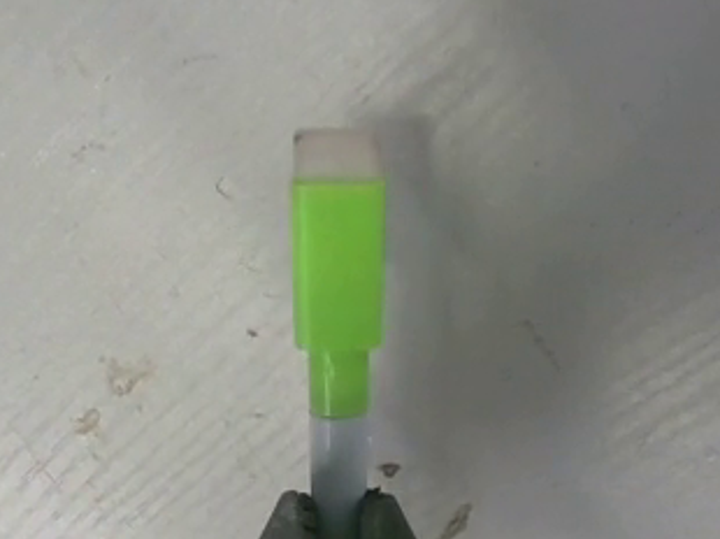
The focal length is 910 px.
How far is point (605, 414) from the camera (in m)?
0.156
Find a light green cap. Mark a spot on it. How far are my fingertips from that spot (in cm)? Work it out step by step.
Where the fingertips would meet: at (343, 513), depth ≈ 14.9 cm
Light green cap: at (335, 212), depth ≈ 12.1 cm
Ahead = object depth - fingertip depth = 12.1 - 14.9 = -2.8 cm
Right of the fingertips ≈ -0.1 cm
Down from the fingertips ≈ -4.3 cm
Distance = sqrt(ahead^2 + right^2 + down^2) = sqrt((-2.8)^2 + (-0.1)^2 + (-4.3)^2) = 5.1 cm
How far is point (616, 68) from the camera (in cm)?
13.7
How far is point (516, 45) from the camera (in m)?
0.138
